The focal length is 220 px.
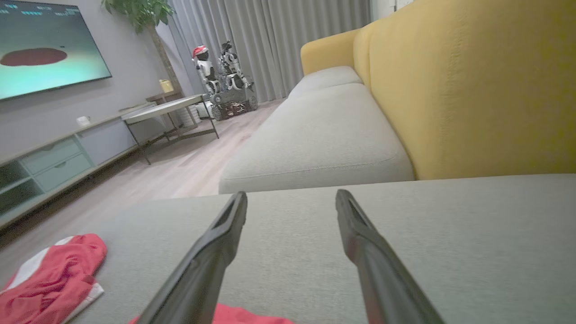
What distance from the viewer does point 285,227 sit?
0.337m

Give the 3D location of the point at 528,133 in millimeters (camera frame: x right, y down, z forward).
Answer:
(447, -86, 392)

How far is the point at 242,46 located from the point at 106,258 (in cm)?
377.1

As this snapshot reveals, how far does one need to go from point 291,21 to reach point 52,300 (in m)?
3.772

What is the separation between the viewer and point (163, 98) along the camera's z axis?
2.727m

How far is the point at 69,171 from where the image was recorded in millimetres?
1751

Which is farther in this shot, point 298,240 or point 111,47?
point 111,47

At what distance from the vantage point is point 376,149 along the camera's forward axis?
22.87 inches

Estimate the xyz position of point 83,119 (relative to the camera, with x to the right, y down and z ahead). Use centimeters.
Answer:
(-190.1, -56.4, 199.1)

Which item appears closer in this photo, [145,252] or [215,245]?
[215,245]

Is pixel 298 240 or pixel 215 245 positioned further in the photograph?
pixel 298 240

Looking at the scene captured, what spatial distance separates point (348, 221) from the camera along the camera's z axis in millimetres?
90

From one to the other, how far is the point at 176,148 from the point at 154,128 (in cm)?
49.9

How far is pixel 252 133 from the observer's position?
2269 millimetres

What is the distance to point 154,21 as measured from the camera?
9.233ft

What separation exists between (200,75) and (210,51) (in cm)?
41.6

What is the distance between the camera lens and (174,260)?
1.091ft

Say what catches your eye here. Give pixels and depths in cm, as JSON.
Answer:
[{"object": "low table", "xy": [171, 107], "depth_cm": 197.9}]
